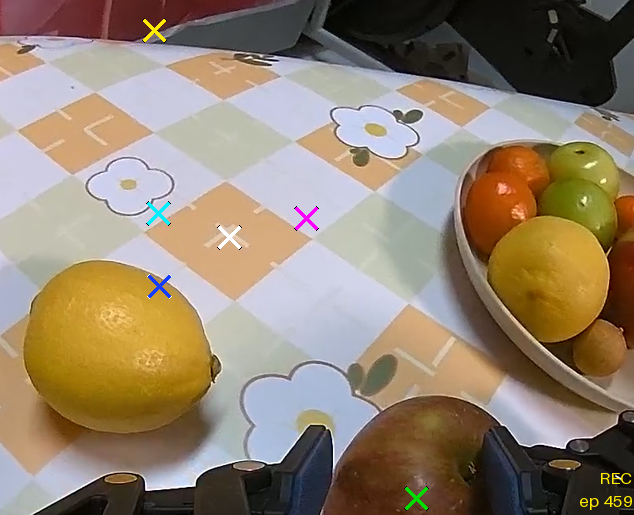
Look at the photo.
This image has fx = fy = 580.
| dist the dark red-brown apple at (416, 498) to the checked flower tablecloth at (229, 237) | 0.170 meters. |
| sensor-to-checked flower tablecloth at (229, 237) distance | 0.271 meters. |
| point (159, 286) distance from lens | 0.186 meters. |
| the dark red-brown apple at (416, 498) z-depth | 0.129 meters. |
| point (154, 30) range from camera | 0.924 meters. |
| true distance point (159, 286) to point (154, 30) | 0.870 meters. |
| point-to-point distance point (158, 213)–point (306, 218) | 0.073 meters. |
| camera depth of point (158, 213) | 0.271 meters. |
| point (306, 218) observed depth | 0.291 meters. |
